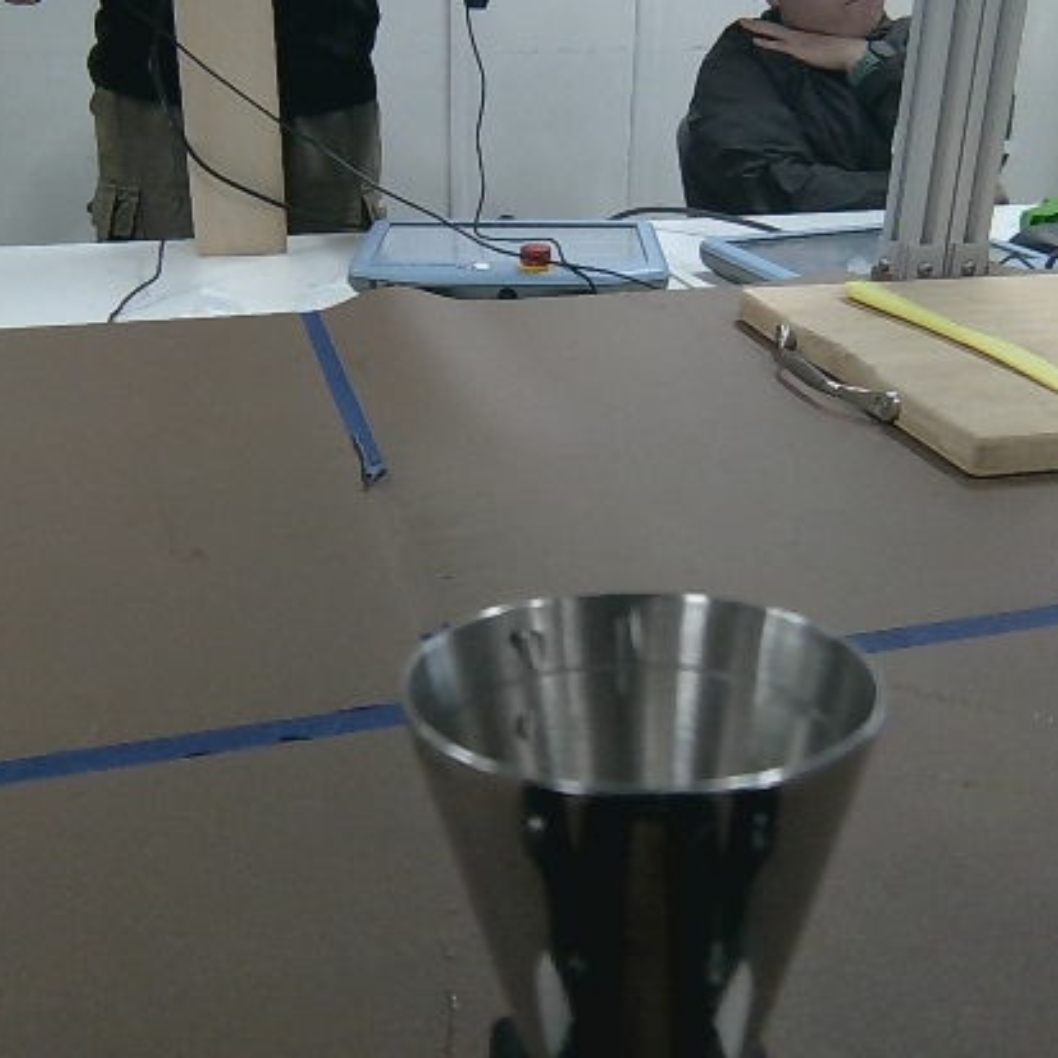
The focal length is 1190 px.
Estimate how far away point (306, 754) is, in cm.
30.5
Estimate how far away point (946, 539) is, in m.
0.43
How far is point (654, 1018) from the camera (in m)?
0.18
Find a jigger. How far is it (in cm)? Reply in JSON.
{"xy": [687, 808], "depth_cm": 16.6}
